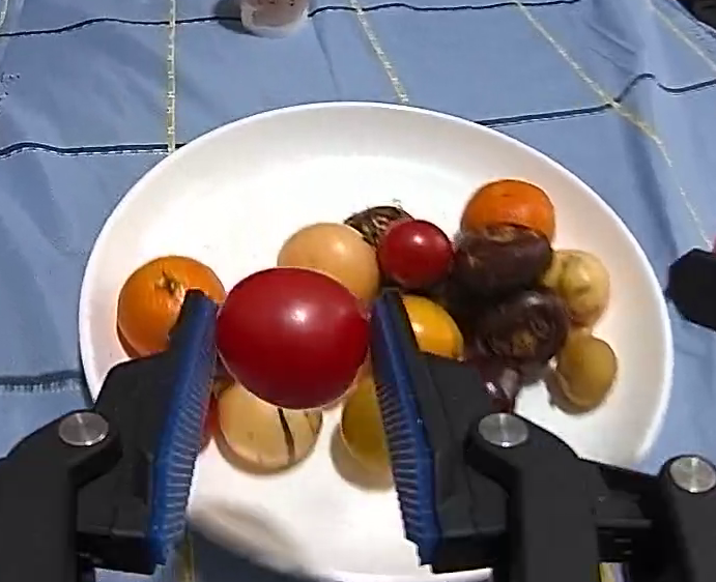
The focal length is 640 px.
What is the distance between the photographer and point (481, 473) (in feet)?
0.273

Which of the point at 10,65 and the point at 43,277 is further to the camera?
the point at 10,65

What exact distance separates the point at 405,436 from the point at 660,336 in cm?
21.6

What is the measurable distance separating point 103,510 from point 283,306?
0.187 ft

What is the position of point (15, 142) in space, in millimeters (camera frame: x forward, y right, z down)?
(353, -216, -87)

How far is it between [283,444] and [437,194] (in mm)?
177

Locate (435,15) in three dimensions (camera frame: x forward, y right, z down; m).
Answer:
(0.507, 0.070, -0.232)

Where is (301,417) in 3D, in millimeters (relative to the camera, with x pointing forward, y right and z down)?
(226, -20, 46)

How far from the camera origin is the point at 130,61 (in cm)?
42.4

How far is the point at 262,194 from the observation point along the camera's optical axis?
327 millimetres

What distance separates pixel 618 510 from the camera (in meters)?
0.078

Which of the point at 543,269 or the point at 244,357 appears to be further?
the point at 543,269

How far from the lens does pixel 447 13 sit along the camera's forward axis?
50.8cm

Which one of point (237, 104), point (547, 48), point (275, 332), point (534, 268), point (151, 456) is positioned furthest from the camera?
point (547, 48)

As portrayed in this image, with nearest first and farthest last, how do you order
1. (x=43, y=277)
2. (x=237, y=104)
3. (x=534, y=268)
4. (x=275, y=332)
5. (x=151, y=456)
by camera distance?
(x=151, y=456) → (x=275, y=332) → (x=534, y=268) → (x=43, y=277) → (x=237, y=104)

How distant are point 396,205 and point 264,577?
0.660 ft

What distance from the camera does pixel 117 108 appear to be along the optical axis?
387 millimetres

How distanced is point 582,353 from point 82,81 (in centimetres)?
36.8

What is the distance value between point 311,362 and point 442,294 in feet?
0.531

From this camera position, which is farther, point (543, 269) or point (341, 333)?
point (543, 269)

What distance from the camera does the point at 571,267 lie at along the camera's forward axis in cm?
27.1

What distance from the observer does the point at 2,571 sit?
0.188 feet

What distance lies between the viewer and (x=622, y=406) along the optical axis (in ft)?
0.842
